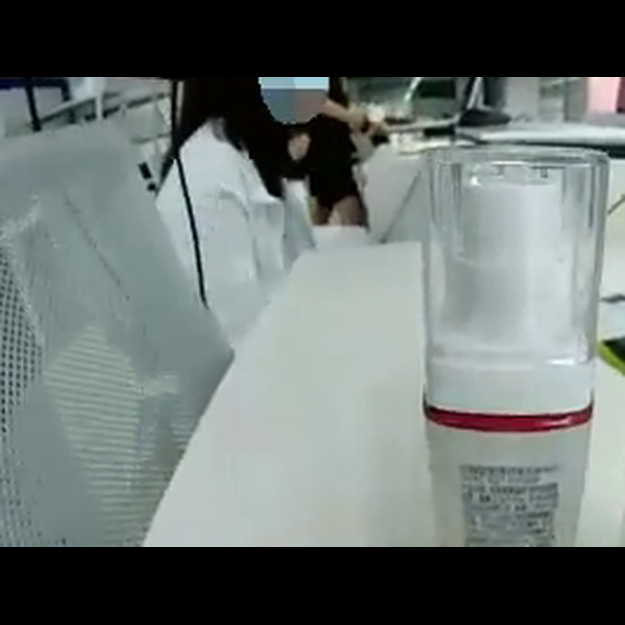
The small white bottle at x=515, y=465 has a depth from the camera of 6.8 cm.
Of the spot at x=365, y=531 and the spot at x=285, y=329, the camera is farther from the spot at x=285, y=329.
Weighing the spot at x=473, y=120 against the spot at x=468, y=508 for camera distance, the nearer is the spot at x=468, y=508.
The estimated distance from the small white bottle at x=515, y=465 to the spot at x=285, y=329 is 28.7 cm.
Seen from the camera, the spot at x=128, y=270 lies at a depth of 27.6 cm.
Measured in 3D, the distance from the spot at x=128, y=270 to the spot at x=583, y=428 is 26.3 cm.
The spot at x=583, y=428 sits 6.5 cm from the camera.
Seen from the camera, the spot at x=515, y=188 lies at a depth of 5.9 cm.
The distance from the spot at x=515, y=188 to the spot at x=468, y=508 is 5.1 cm.
